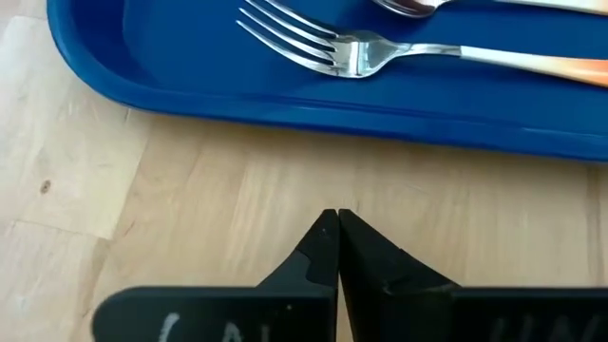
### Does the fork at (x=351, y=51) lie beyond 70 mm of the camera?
Yes.

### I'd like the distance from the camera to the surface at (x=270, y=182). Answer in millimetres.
About 131 mm.

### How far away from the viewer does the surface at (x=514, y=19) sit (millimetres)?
About 142 mm.

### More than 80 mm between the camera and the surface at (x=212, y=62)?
Yes.

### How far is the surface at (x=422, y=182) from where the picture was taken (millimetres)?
About 130 mm.

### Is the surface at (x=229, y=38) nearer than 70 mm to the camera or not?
No.

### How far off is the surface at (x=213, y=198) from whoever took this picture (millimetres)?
About 129 mm.

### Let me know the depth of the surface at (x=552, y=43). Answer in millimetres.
About 139 mm.

